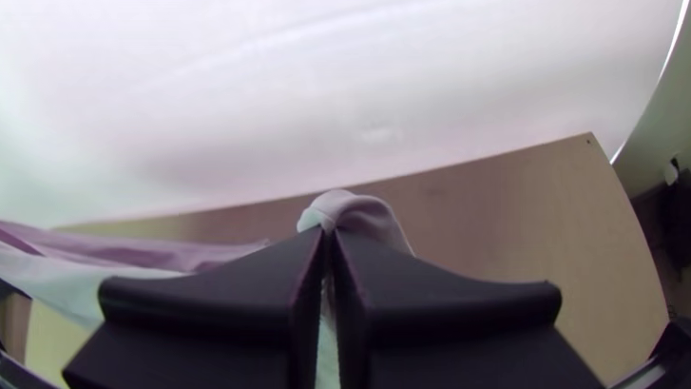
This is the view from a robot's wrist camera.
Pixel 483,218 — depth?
It's roughly 42.4 cm from the lens.
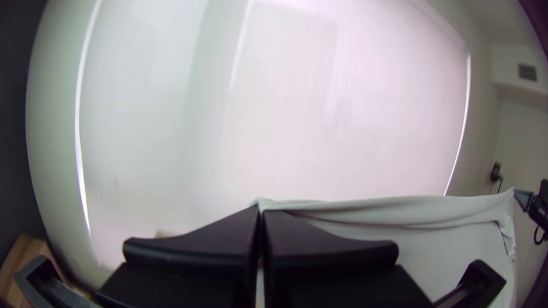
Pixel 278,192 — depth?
It's roughly 68.2 cm from the lens.
